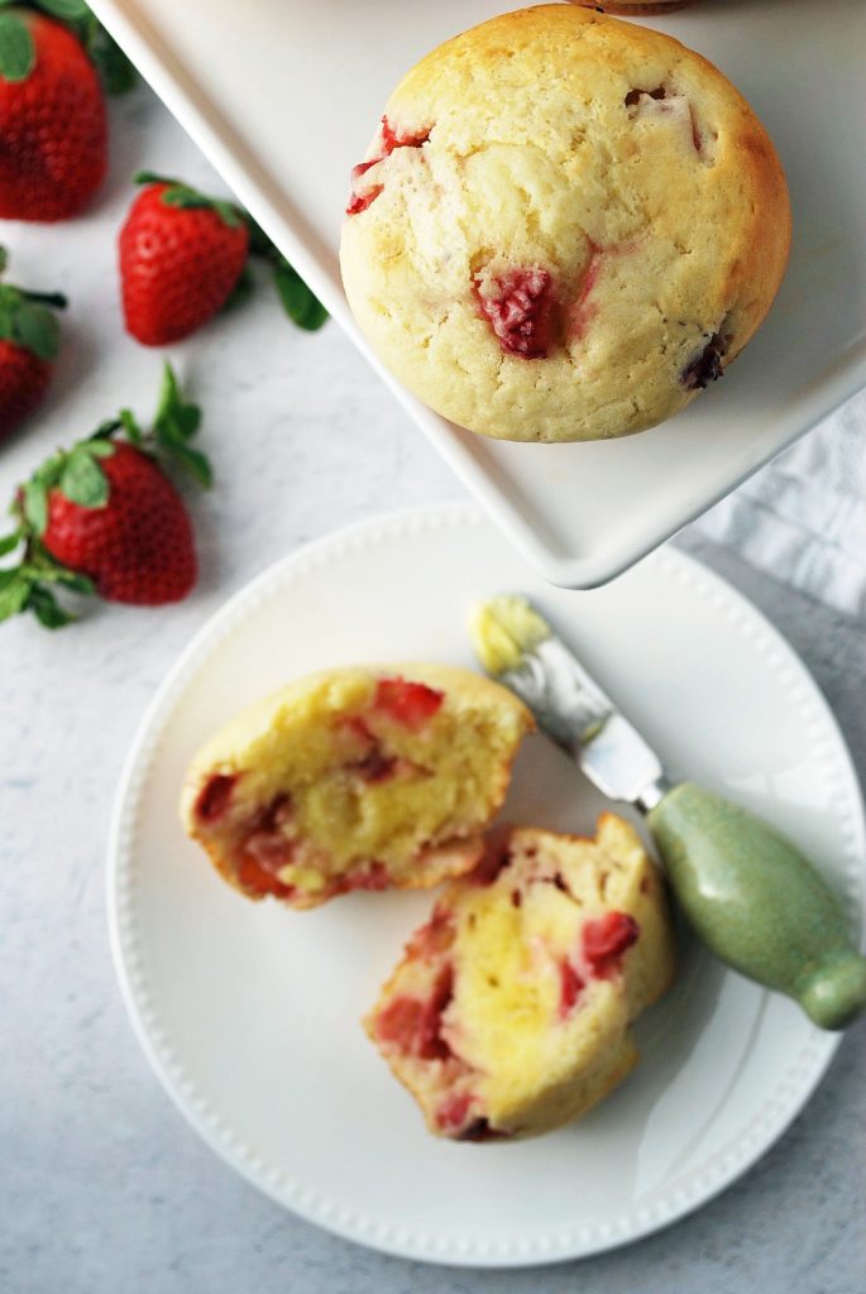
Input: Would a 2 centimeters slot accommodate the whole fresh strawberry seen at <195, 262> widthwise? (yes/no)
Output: no
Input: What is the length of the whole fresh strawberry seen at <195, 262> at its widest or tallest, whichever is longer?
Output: 4.5 centimeters
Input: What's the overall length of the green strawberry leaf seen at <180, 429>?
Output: 2.7 centimeters
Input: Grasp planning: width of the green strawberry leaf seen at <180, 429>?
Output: 1.0 centimeters
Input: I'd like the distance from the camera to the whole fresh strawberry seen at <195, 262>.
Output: 43.6 centimeters
